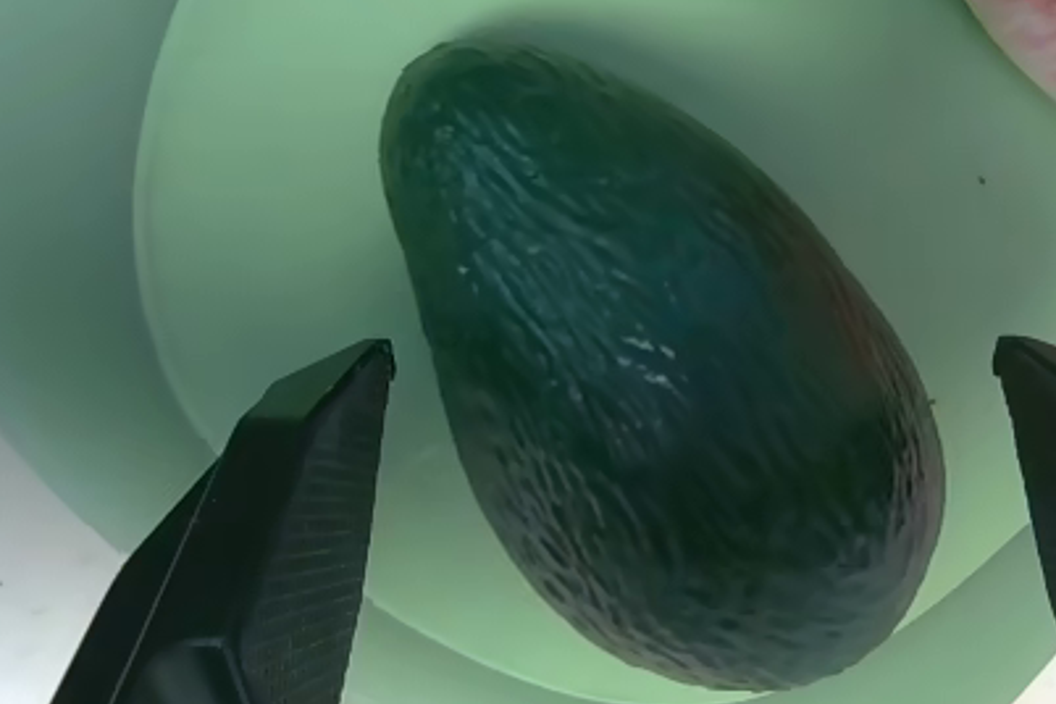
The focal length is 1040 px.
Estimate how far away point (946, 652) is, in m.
0.179
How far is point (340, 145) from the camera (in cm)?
13.7
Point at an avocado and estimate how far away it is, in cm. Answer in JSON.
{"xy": [665, 376], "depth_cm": 11.0}
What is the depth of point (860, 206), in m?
0.160
